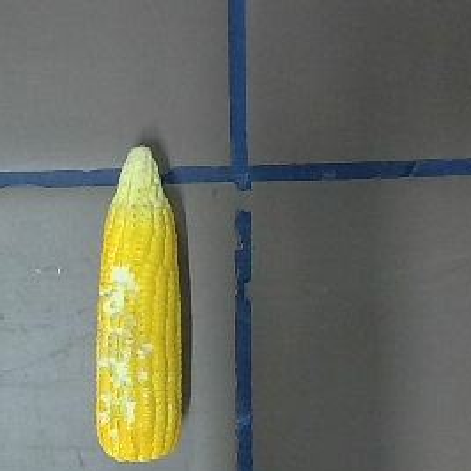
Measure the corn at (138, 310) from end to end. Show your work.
Real span: about 18.1 cm
Edges: (138, 147), (138, 461)
Span in pixels = 461 - 147 = 314 px
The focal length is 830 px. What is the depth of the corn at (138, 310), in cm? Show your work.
Depth = focal length * real span / span in pixels = 830 * 18.1 / 314 = 47.8 cm
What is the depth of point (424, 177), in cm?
49.7
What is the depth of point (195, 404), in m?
0.528
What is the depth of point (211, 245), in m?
0.507
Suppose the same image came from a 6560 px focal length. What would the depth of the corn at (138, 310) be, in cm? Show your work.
Depth = focal length * real span / span in pixels = 6560 * 18.1 / 314 = 378.1 cm
